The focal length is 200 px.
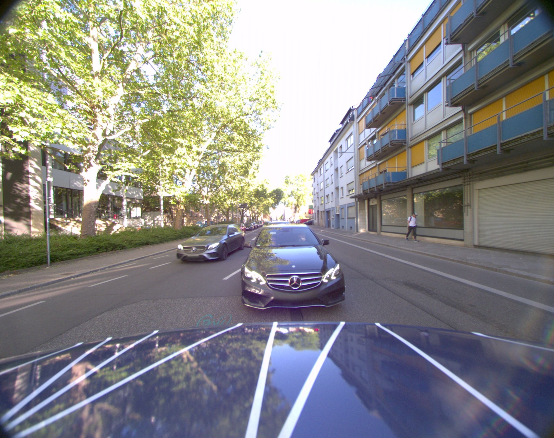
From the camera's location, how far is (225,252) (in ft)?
27.1

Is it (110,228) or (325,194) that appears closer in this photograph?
(110,228)

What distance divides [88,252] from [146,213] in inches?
1441

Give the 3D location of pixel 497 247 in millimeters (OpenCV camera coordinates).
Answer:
(8831, 1160, 7970)

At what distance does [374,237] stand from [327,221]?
66.0ft

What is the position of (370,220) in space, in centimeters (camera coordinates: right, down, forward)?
(888, 17, 1882)

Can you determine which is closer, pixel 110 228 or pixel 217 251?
pixel 217 251

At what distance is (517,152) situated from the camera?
6195 millimetres

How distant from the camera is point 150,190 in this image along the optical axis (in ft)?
130

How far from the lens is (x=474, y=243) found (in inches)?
348

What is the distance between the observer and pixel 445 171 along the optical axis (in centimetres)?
875

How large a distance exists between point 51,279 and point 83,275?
75 centimetres

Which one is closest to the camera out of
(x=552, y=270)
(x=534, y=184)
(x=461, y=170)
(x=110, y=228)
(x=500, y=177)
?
(x=552, y=270)

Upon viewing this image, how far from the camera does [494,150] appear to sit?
6759 millimetres

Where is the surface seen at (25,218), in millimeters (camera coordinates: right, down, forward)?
(-16672, 3, 13099)

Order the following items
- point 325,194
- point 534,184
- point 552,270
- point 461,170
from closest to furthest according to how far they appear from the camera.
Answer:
point 552,270 → point 534,184 → point 461,170 → point 325,194

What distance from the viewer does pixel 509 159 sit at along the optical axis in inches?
280

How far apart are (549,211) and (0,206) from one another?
2605 centimetres

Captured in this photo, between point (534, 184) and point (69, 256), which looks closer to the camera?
point (534, 184)

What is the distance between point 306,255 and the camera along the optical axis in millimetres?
4084

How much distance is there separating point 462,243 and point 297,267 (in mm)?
10450

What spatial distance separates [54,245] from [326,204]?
33.0 meters

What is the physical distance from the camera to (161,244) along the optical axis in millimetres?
14670
